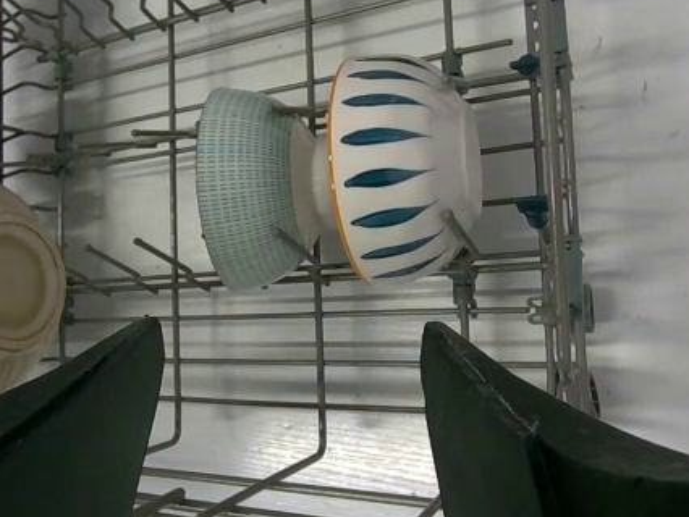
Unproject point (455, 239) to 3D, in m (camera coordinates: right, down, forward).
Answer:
(0.049, -0.008, 0.289)

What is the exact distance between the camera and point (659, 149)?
1.135ft

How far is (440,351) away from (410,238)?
0.149 m

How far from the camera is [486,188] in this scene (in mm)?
375

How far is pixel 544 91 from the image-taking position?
0.250 meters

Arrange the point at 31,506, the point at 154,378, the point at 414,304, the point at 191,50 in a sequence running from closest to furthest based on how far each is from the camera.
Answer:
the point at 31,506, the point at 154,378, the point at 414,304, the point at 191,50

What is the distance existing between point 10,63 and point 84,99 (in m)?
0.081

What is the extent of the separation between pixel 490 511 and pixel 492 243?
28.4 cm

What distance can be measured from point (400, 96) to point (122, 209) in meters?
0.282

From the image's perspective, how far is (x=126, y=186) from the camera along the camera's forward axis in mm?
469

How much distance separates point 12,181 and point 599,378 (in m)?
0.457

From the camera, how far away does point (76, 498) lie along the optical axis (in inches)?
3.76

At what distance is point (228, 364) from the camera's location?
43.9 centimetres

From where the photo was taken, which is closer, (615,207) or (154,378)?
(154,378)

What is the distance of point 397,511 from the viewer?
390 mm

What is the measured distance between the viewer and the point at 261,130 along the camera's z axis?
0.307 metres

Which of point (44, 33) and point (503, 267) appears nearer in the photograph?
point (503, 267)

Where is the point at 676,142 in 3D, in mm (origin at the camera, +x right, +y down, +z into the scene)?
(175, -61, 343)

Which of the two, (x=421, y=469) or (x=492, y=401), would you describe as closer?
(x=492, y=401)

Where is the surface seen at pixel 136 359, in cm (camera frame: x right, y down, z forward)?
(-4.2, 2.0, 12.6)

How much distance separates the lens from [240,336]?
434 millimetres

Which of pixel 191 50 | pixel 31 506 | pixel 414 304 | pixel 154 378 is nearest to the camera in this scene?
pixel 31 506
